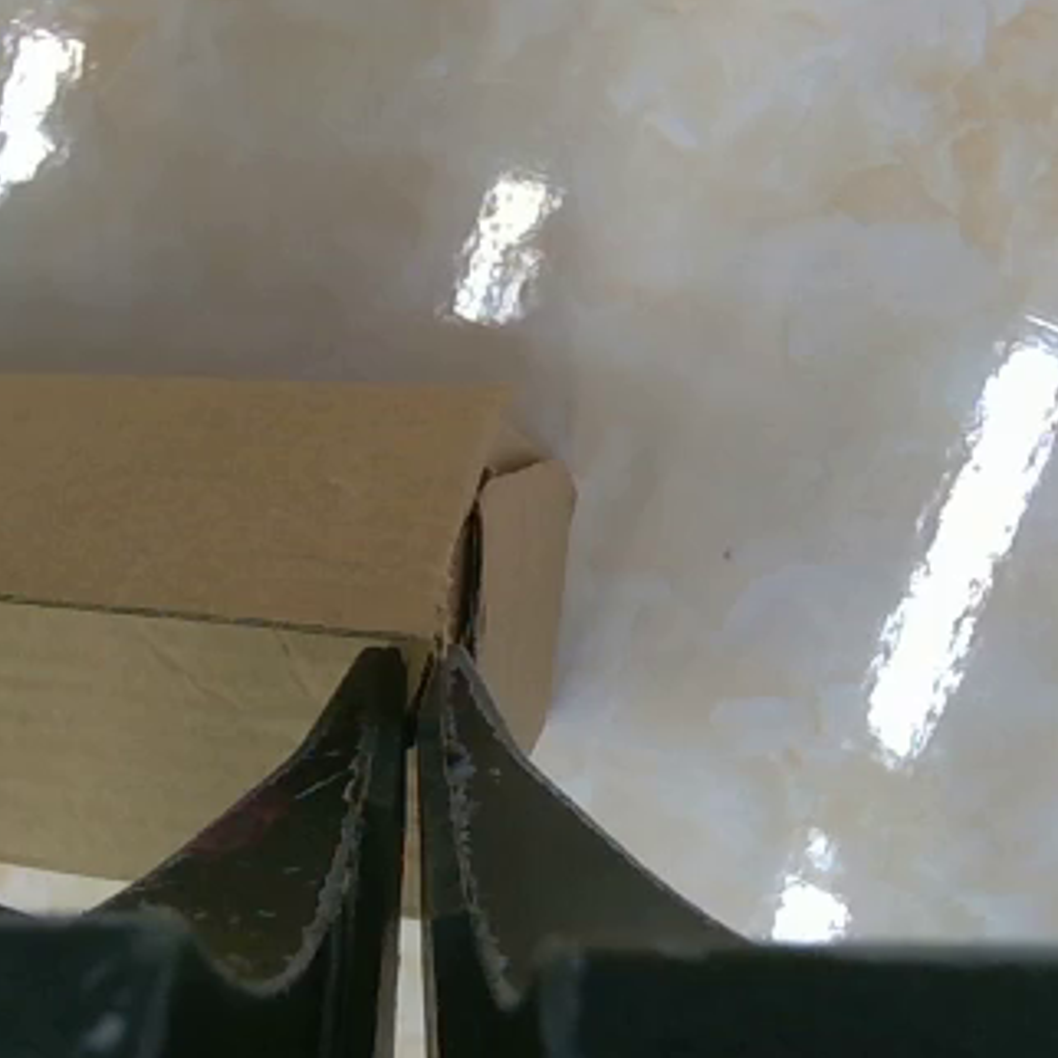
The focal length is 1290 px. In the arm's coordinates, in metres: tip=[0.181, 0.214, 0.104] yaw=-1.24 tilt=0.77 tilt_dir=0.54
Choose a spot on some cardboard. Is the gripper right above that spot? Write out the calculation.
Cardboard: pixel (21, 619)
Going straight down, the gripper lands at: (521, 541)
Error right in the image ≈ -0.046 m
Error up in the image ≈ 0.005 m (as if seen from straight overhead; perspective puts the point's pixel below the landing spot)
Image right, in the arm's axes = (cos(yaw), sin(yaw)) = (cos(-1.24), sin(-1.24)) = (0.325, -0.946)
Image up, in the arm's axes = (-sin(yaw), cos(yaw)) = (0.946, 0.325)
Move = error right × image right + error up × image up = -0.046 × (0.325, -0.946) + 0.005 × (0.946, 0.325) = (-0.010, 0.045) m
Goal = tip + move = (0.181, 0.214) + (-0.010, 0.045) = (0.171, 0.259) m
Distance to move = √((-0.010)² + 0.045²) = 0.046 m
Lined up (within 0.02 m)? 0.046 ≥ 0.02, so no
